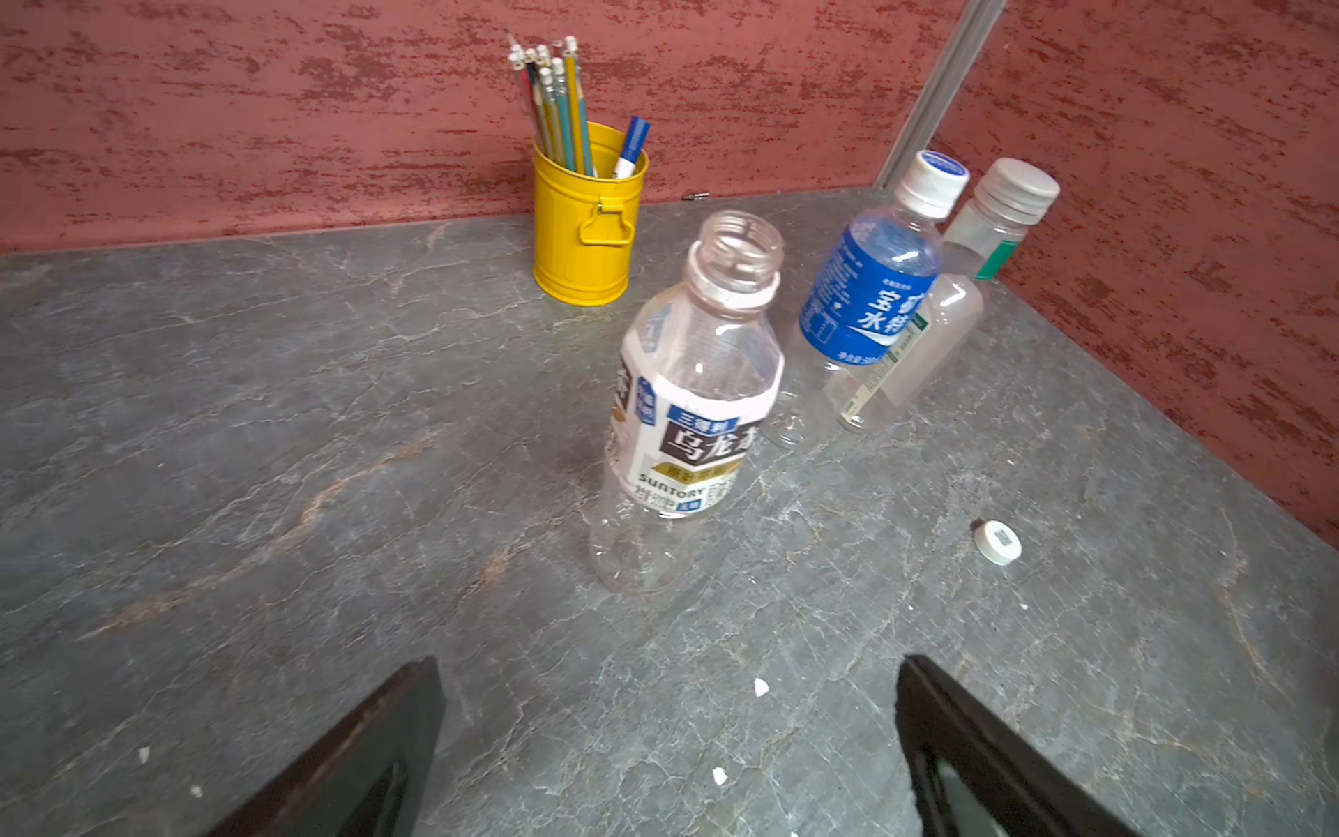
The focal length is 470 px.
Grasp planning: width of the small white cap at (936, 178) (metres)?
About 0.029 metres.
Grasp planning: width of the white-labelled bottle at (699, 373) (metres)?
About 0.058 metres.
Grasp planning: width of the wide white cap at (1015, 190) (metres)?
About 0.041 metres.
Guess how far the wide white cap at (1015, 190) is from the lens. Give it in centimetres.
About 27.7 centimetres.
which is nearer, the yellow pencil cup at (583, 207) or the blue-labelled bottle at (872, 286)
The blue-labelled bottle.
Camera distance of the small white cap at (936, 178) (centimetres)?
About 24.6 centimetres.
